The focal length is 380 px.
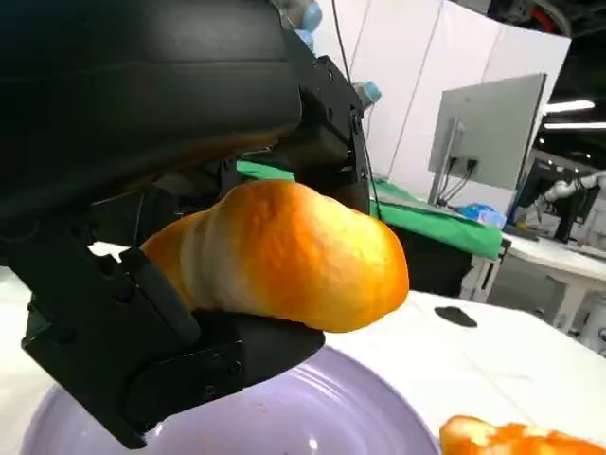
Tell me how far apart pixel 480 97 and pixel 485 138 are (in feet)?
0.517

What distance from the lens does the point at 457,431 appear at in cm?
21.0

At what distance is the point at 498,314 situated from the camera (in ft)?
1.990

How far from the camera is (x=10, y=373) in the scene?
8.90 inches

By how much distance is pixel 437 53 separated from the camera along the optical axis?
6.230 ft

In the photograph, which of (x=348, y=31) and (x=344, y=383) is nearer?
(x=344, y=383)

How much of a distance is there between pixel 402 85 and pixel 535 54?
718 millimetres

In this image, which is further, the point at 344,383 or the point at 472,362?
the point at 472,362

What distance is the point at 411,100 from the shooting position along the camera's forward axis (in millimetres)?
1928

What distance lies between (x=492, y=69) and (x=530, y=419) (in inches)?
81.78

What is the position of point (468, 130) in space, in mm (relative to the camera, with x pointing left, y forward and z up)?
(-575, 1334, 356)

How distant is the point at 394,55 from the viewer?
1.864 meters

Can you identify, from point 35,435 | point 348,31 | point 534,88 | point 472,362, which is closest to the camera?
point 35,435

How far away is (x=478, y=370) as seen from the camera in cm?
39.1

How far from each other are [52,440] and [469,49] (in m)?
2.245

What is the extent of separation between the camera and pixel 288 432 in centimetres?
22.6

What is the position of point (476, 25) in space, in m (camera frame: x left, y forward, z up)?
(-0.866, 1.894, 1.051)

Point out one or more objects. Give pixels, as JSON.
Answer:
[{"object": "bread roll", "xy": [284, 259]}]
